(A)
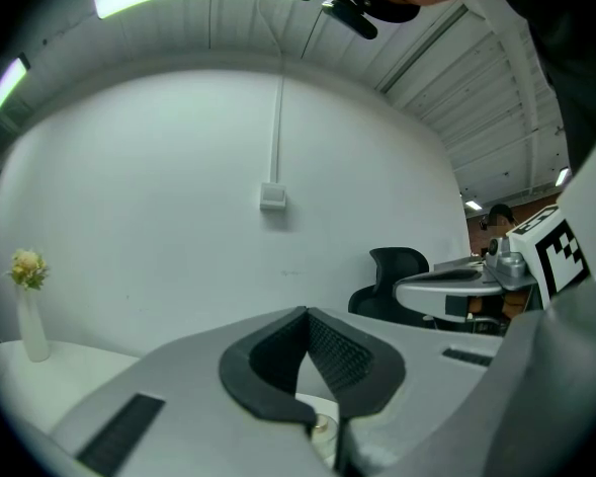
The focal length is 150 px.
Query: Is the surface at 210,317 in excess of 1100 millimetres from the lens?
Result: no
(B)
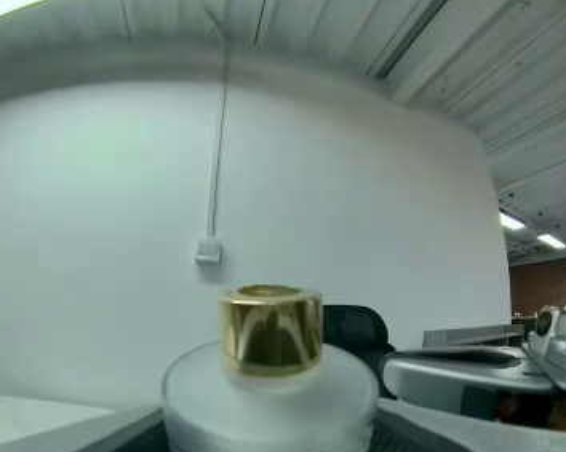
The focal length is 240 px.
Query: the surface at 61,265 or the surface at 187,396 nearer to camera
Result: surface at 187,396
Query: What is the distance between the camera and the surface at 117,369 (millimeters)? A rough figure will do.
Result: 514
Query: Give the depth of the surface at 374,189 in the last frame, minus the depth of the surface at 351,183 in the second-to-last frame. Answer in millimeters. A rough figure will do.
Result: 351
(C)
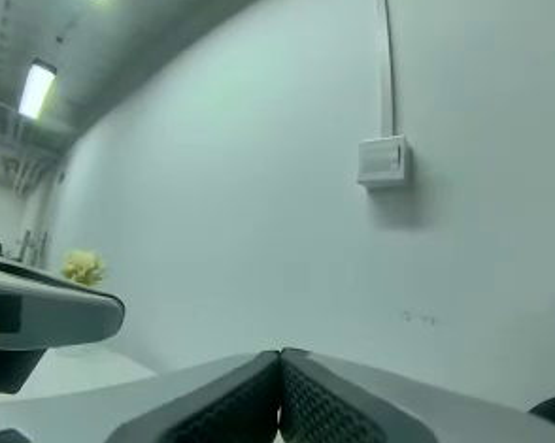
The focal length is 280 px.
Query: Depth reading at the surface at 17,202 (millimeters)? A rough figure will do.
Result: 2452
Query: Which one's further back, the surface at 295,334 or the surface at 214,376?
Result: surface at 295,334
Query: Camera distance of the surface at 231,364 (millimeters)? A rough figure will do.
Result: 99
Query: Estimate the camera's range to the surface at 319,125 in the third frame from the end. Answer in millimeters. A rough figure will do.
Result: 627
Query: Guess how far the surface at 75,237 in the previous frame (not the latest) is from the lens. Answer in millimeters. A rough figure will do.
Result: 608
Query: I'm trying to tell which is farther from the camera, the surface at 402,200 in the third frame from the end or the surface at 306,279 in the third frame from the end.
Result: surface at 402,200 in the third frame from the end
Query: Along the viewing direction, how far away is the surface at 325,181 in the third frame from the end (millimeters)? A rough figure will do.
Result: 592
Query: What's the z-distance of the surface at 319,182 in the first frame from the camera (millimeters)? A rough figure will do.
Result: 584
